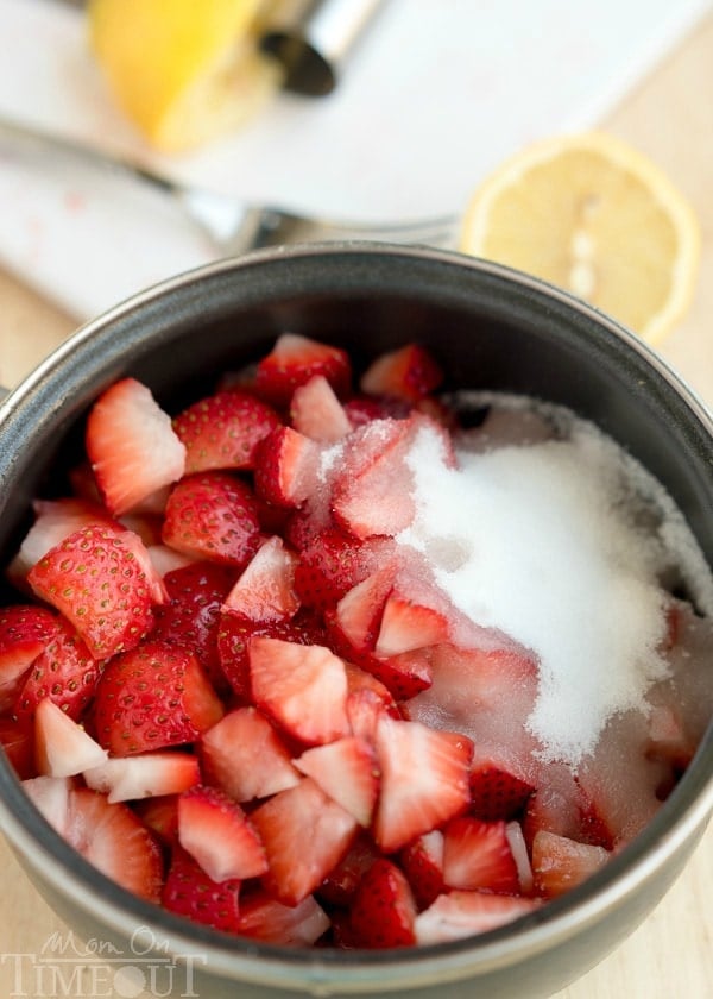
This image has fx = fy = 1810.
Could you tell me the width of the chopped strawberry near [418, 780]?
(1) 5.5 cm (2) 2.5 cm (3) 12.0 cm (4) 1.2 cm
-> 2
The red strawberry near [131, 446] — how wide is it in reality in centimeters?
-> 2.1 cm
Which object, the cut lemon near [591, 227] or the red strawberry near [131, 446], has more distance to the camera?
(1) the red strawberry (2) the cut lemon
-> 2
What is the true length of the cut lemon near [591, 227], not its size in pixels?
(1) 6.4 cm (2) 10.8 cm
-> 1
